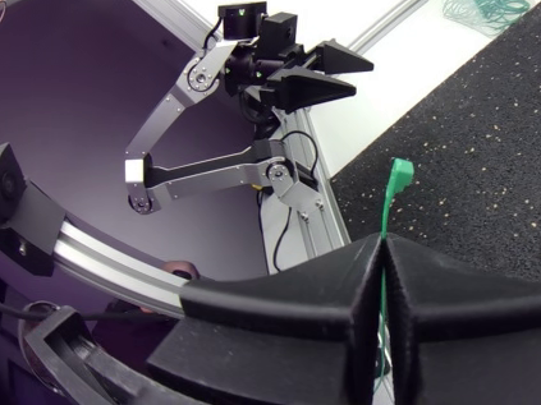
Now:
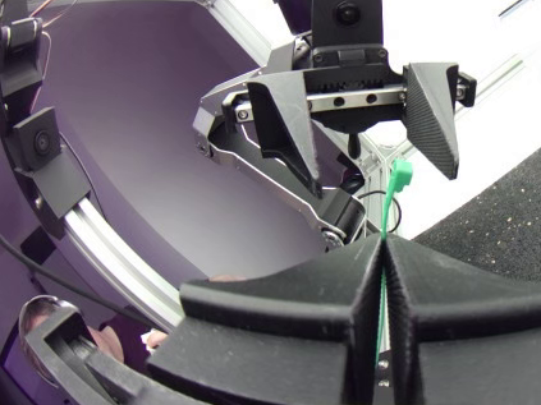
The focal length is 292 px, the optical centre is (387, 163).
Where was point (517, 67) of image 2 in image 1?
[420, 1]
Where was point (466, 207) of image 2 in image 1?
[383, 136]
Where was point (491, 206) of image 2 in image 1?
[407, 133]
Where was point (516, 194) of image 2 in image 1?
[428, 122]
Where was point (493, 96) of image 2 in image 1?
[398, 28]
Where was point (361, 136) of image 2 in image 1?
hidden
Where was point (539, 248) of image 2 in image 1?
[456, 167]
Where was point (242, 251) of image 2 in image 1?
[171, 218]
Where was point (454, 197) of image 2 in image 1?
[371, 128]
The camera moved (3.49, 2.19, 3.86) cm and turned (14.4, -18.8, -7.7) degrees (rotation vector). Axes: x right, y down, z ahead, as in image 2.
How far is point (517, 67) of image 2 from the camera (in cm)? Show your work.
In image 1: (420, 1)
Lens distortion: too large to triangulate
Depth by eye ≈ 71.9 cm
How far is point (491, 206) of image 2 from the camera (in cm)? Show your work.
In image 1: (407, 133)
Lens distortion: too large to triangulate
Depth by eye ≈ 43.1 cm
